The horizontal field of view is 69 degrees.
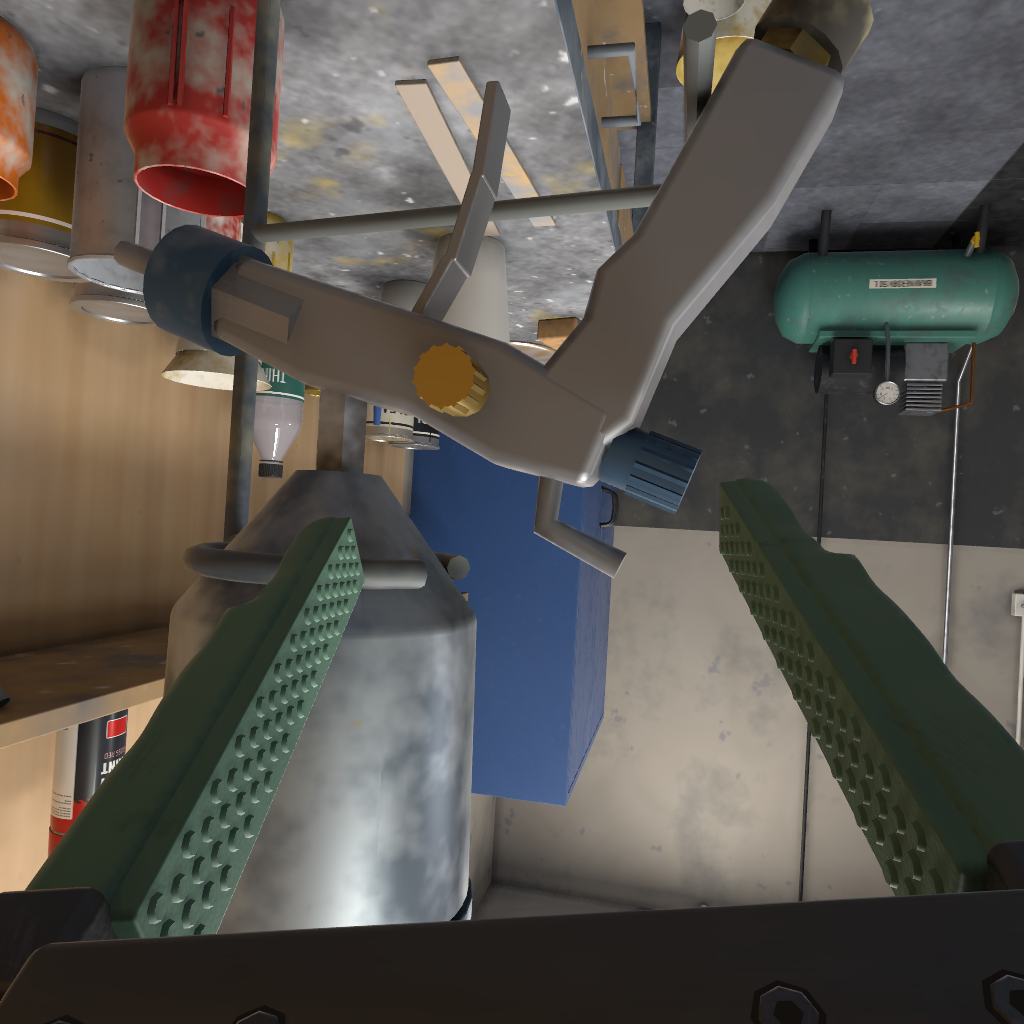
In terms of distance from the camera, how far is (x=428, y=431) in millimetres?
1626

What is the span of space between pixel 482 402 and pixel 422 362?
0.021 meters

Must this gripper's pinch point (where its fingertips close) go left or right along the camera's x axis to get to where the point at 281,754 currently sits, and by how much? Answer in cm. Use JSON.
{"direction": "left", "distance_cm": 4.1}

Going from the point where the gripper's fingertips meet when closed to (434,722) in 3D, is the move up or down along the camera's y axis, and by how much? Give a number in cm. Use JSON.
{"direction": "down", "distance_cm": 5.2}

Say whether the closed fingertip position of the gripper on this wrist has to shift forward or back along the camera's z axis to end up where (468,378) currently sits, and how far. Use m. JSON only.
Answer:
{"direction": "forward", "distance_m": 0.023}

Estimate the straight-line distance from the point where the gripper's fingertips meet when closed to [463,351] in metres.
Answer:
0.055

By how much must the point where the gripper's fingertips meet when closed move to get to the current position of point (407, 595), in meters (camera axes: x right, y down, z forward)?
(-0.034, 0.018, 0.035)

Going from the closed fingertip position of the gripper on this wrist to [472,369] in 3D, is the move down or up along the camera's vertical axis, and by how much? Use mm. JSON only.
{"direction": "up", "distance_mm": 41}

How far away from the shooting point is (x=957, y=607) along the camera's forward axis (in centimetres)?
273.0

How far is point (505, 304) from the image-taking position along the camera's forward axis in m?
0.775

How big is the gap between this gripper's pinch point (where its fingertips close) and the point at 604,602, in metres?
2.377

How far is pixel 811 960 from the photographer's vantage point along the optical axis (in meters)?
0.053

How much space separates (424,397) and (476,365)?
0.017 metres

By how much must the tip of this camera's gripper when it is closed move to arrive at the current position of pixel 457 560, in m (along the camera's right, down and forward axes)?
(-0.023, 0.011, 0.072)

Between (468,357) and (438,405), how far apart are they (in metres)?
0.014

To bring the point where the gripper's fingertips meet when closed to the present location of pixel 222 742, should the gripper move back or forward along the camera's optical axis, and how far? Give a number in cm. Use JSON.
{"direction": "back", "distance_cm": 6.8}

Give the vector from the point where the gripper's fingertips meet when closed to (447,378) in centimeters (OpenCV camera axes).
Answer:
(-2.2, -3.9, 2.4)

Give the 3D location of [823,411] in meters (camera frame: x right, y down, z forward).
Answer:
(1.188, -0.383, 2.847)

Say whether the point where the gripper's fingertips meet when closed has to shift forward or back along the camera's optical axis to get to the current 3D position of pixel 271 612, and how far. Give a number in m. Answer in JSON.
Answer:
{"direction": "back", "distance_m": 0.039}

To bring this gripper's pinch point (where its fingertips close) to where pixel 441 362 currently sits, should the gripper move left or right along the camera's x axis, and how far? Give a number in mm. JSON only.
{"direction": "left", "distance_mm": 24}
